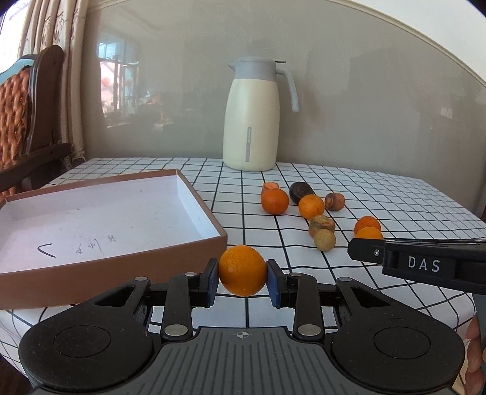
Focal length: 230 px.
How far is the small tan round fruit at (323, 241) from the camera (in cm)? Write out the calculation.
Physical size ≈ 2.5 cm
Edge pixels: (319, 250), (329, 230)
Size in the image = √((329 - 319)² + (250 - 230)²) = 22 px
Depth = focal length · physical size / size in the image = 230 · 2.5 / 22 = 26.1 cm
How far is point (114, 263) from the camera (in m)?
0.154
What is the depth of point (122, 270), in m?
0.161
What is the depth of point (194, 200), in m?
0.273
